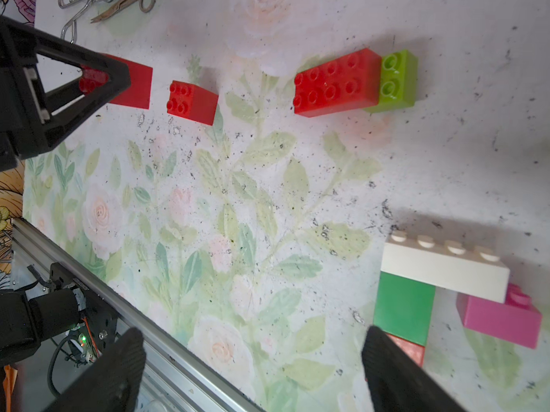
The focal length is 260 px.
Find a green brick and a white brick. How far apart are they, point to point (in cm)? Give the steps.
Green brick: pixel (404, 296), depth: about 17.2 cm
White brick: pixel (453, 268), depth: about 15.7 cm
Difference in the image plane: about 3.0 cm
Depth difference = 17.2 - 15.7 = 1.5 cm
Total distance = sqrt(difference in the image plane^2 + depth difference^2) = sqrt(3.0^2 + 1.5^2) = 3.4 cm
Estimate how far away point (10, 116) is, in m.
0.130
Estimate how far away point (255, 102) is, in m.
0.263
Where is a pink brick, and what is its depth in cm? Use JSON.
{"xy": [511, 320], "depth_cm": 14.5}
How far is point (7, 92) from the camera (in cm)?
12.7
